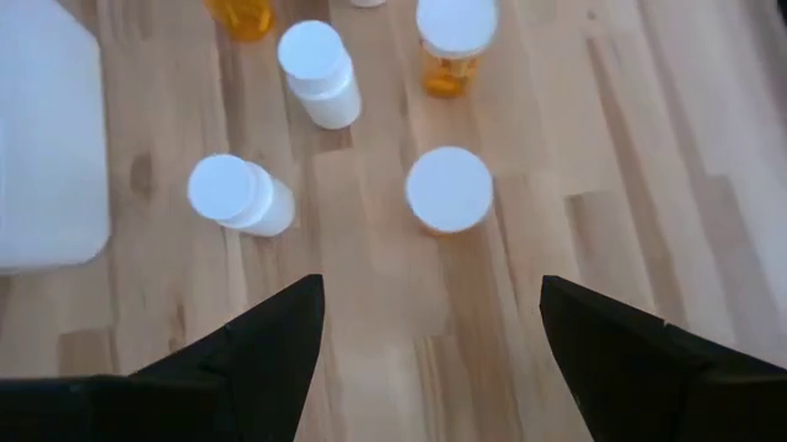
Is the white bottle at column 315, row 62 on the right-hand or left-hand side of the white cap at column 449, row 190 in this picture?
Left.
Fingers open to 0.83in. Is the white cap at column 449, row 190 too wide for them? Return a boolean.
True
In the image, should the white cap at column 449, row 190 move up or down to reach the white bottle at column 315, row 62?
Up.
